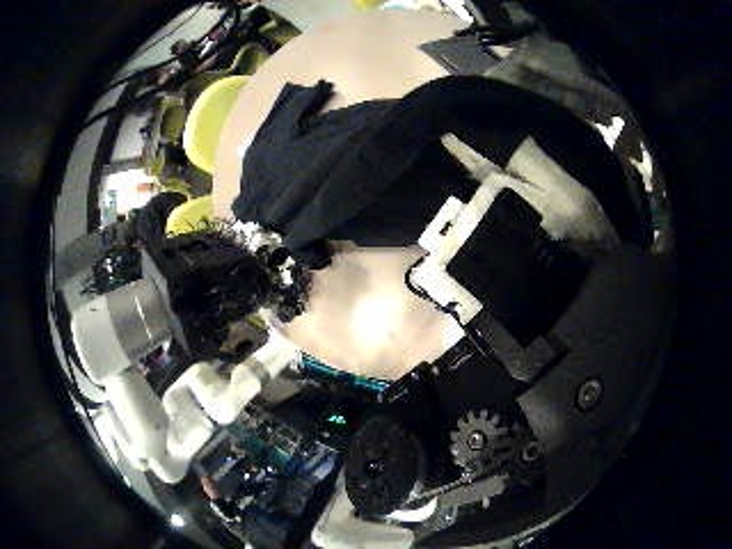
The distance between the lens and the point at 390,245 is 0.259 metres.
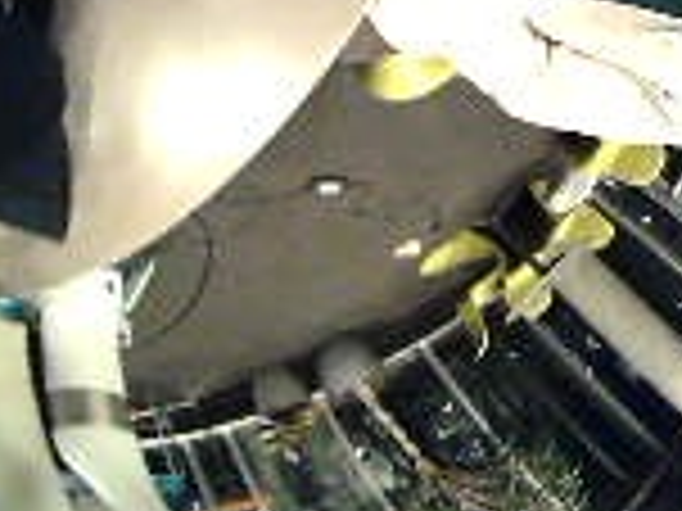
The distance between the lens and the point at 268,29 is 0.170 metres.
